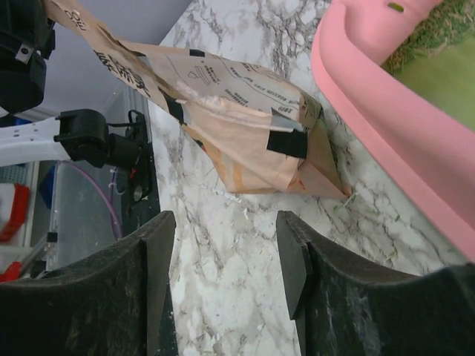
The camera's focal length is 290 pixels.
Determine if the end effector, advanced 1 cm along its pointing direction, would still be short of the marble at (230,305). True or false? true
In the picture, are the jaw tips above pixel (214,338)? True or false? true
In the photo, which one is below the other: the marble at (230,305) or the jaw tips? the marble at (230,305)
